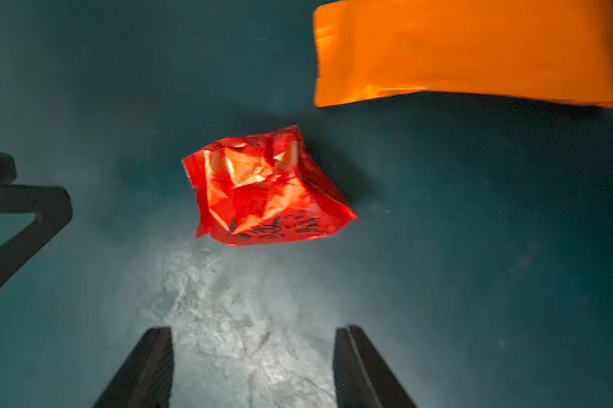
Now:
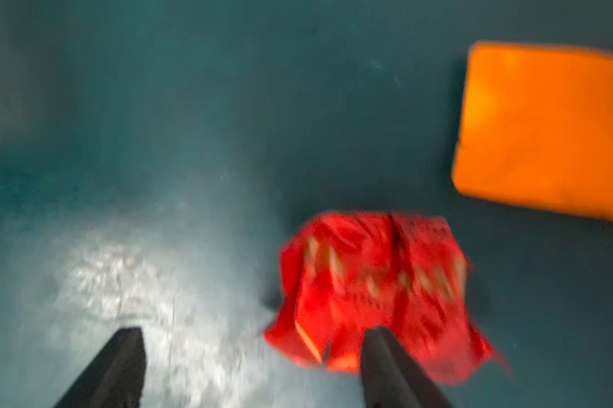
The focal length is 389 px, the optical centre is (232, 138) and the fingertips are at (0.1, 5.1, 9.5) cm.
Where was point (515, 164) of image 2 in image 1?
[347, 78]
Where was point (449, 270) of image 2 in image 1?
[290, 152]
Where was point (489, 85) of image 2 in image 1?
[327, 31]
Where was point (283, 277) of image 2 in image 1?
[192, 178]
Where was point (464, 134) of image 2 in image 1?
[319, 68]
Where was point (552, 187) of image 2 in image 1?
[370, 86]
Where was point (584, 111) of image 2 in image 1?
[384, 30]
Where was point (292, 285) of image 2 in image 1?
[200, 183]
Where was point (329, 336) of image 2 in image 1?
[234, 215]
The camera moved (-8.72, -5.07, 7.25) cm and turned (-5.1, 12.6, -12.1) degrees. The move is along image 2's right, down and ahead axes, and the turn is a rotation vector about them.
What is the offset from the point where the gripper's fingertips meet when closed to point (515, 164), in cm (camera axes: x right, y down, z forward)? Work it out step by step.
Same point in image 1: (347, 78)
Lens distortion: small
Without the rotation = (347, 78) rotated by (5.1, -12.6, 12.1) degrees = (273, 62)
Disparity in x = 273 − 515 = -242 px
Pixels from centre = 273 − 232 = 41 px
Depth = (focal length × move right − pixels from centre × move ahead) / disparity = (389 × (-8.72) − 41 × 7.25) / (-242) = (-3392.08 − 297.25) / (-242) = -3689.33 / (-242) = 15.2 cm
Right of the camera = (x − centre x) × depth / focal length = (515 − 232) × 15.2 / 389 = 11.1 cm
Down from the camera = (y − centre y) × depth / focal length = (164 − 138) × 15.2 / 389 = 1.0 cm
Offset = (right, down, depth) − fingertips = (11.1, 1.0, 15.2) − (0.1, 5.1, 9.5) = (11.0, -4.1, 5.7) cm
Would the fingertips close on that exact spot? no
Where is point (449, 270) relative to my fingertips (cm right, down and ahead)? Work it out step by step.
Same point in image 1: (290, 152)
Lens distortion: small
Without the rotation = (290, 152) rotated by (5.1, -12.6, 12.1) degrees = (204, 120)
Disparity in x = 204 − 449 = -245 px
Pixels from centre = 204 − 232 = -28 px
Depth = (focal length × move right − pixels from centre × move ahead) / disparity = (389 × (-8.72) − (-28) × 7.25) / (-245) = (-3392.08 − (-203)) / (-245) = -3189.08 / (-245) = 13.0 cm
Right of the camera ≈ 7.3 cm
Down from the camera ≈ 4.1 cm
Offset = (right, down, depth) − fingertips = (7.3, 4.1, 13.0) − (0.1, 5.1, 9.5) = (7.2, -1.0, 3.5) cm
Would the fingertips close on that exact spot? no
